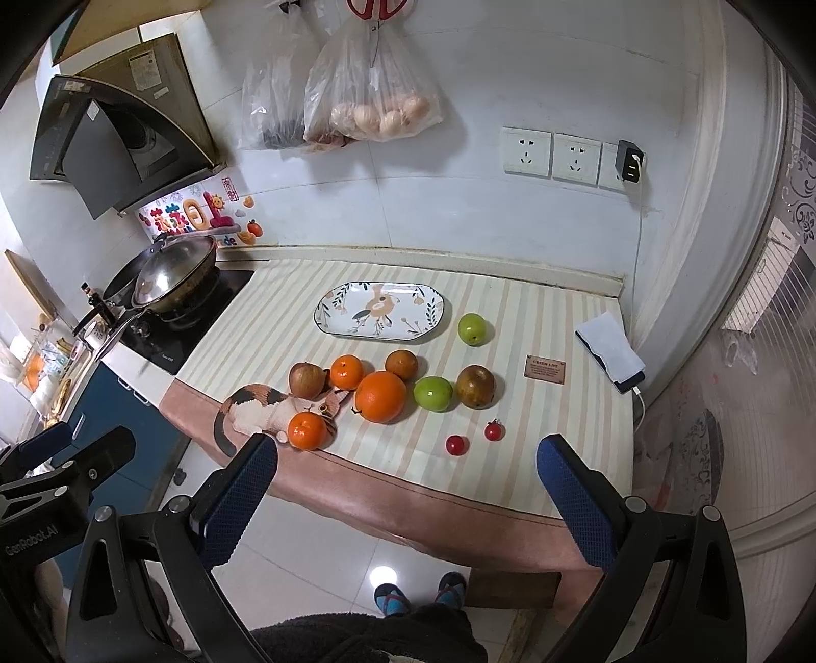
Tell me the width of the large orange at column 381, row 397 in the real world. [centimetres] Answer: Approximately 7.7 cm.
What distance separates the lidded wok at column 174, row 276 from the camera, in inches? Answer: Close to 25.8 in.
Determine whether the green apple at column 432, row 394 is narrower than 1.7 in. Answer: Nope
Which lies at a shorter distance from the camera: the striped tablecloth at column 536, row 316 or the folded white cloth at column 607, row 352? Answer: It's the folded white cloth.
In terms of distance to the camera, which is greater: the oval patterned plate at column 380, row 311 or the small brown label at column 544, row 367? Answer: I think the oval patterned plate.
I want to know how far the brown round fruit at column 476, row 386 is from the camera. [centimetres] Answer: Roughly 46.1 cm.
